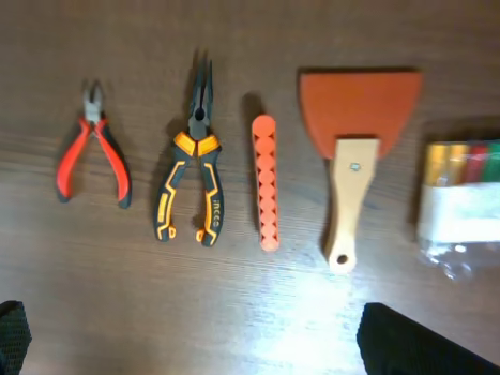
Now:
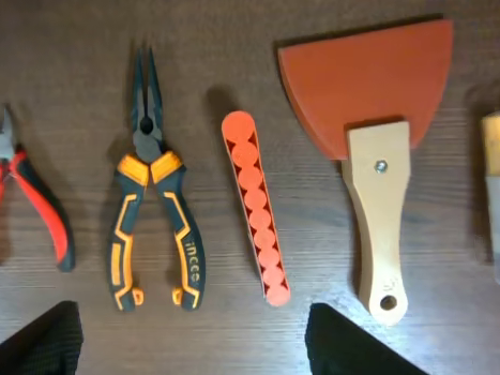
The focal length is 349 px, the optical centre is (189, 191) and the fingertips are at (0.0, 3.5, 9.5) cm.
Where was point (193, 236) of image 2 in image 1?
[219, 196]
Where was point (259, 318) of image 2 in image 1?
[253, 259]
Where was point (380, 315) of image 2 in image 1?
[335, 267]
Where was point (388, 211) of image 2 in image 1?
[353, 198]
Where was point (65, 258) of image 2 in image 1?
[124, 199]
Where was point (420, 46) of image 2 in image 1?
[398, 88]
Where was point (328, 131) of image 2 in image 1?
[324, 137]
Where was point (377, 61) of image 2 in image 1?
[367, 94]
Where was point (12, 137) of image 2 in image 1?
[100, 107]
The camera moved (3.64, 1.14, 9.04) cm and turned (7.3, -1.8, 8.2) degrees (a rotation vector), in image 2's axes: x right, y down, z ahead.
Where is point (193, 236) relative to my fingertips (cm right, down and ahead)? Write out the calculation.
In image 1: (219, 196)
Lens distortion: small
Without the rotation = (219, 196) rotated by (-7.3, 1.8, -8.2) degrees = (234, 236)
Shift in x = 234 − 193 = 41 px
Pixels from centre = 234 − 189 = 45 px
Depth = (focal length × move right − pixels from centre × move ahead) / shift = (349 × 3.64 − 45 × 9.04) / 41 = (1270.36 − 406.8) / 41 = 863.56 / 41 = 21.1 cm
Right of the camera = (x − centre x) × depth / focal length = (193 − 189) × 21.1 / 349 = 0.2 cm
Down from the camera = (y − centre y) × depth / focal length = (236 − 191) × 21.1 / 349 = 2.7 cm
From the fingertips = (right, down, depth) − fingertips = (0.2, 2.7, 21.1) − (0.0, 3.5, 9.5) = (0.2, -0.8, 11.6) cm
Would closing now pinch that exact spot? no
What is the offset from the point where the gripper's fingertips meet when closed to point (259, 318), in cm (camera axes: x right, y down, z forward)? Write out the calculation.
In image 1: (253, 259)
Lens distortion: small
Without the rotation = (253, 259) rotated by (-7.3, 1.8, -8.2) degrees = (279, 296)
Shift in y = 296 − 318 = -22 px
Pixels from centre = 296 − 191 = 105 px
Depth = (focal length × move down − pixels from centre × move ahead) / shift = (349 × 1.14 − 105 × 9.04) / (-22) = (397.86 − 949.2) / (-22) = -551.34 / (-22) = 25.1 cm
Right of the camera = (x − centre x) × depth / focal length = (259 − 189) × 25.1 / 349 = 5.0 cm
Down from the camera = (y − centre y) × depth / focal length = (318 − 191) × 25.1 / 349 = 9.1 cm
From the fingertips = (right, down, depth) − fingertips = (5.0, 9.1, 25.1) − (0.0, 3.5, 9.5) = (5.0, 5.6, 15.6) cm
Would closing now pinch that exact spot? no
